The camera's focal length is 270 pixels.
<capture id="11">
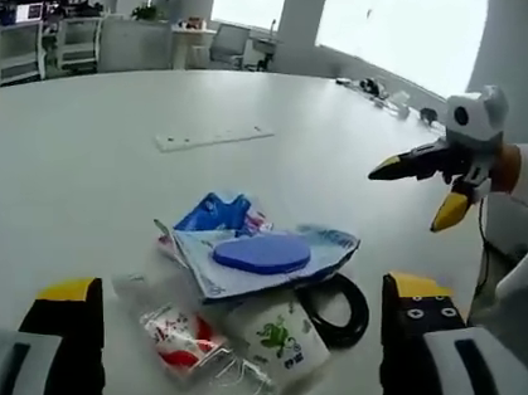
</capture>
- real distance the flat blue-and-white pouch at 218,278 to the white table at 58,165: 0.357 m
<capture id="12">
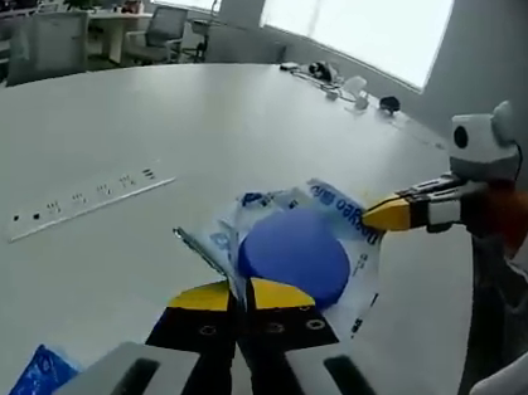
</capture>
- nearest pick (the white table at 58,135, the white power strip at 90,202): the white power strip
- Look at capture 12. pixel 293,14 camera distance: 2.129 m
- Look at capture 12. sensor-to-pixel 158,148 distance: 0.461 m
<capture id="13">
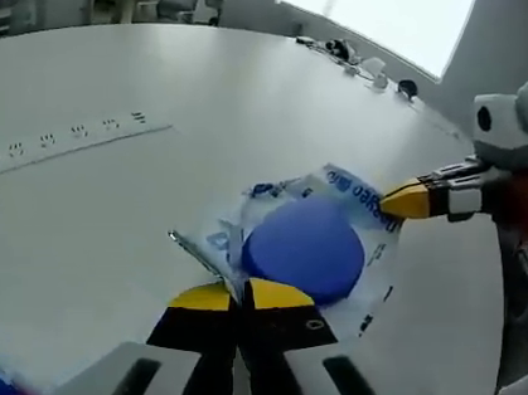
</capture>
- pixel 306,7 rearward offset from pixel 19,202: 1.851 m
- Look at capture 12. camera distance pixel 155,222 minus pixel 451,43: -1.081 m
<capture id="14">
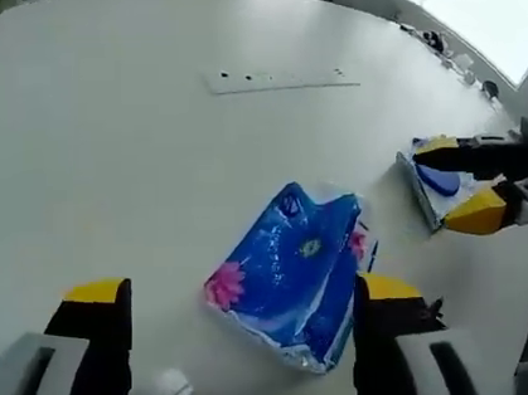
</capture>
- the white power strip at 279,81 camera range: 0.353 m
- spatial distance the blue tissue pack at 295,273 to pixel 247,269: 0.034 m
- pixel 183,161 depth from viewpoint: 0.231 m
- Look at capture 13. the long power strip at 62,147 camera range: 0.223 m
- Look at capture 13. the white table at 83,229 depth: 0.179 m
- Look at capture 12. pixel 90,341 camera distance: 0.190 m
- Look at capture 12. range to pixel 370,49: 1.876 m
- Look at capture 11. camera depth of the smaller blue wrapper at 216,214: 0.360 m
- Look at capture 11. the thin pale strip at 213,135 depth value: 0.562 m
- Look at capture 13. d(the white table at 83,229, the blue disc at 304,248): 0.170 m
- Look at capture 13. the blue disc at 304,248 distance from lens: 0.157 m
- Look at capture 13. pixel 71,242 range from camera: 0.167 m
